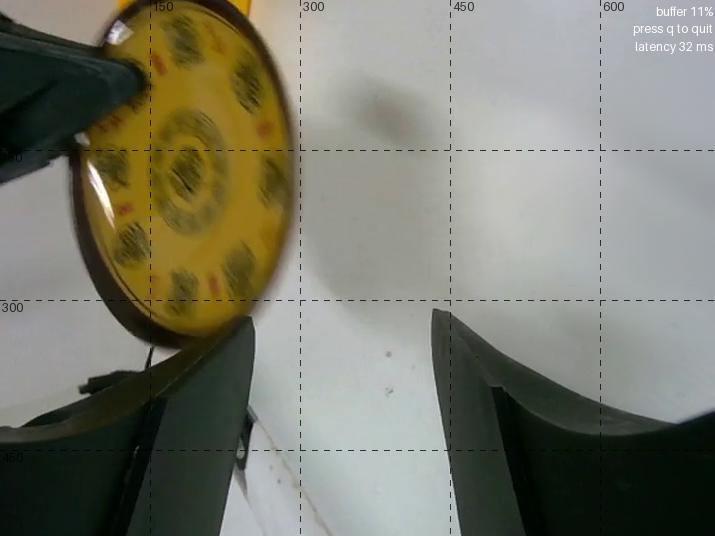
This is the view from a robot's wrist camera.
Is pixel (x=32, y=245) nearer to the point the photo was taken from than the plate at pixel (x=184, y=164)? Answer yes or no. No.
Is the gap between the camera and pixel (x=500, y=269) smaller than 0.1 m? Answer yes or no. No.
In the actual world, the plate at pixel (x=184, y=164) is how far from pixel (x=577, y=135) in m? 0.178 m.
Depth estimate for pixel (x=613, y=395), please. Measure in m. 0.213 m.
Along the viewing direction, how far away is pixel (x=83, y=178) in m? 0.243 m.
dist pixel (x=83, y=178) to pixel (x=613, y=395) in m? 0.270 m.
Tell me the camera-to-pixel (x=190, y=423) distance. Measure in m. 0.095 m.
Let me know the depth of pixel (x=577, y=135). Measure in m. 0.211 m.
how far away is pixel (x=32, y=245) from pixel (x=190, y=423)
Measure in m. 0.750 m.
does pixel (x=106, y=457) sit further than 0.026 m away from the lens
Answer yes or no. Yes.
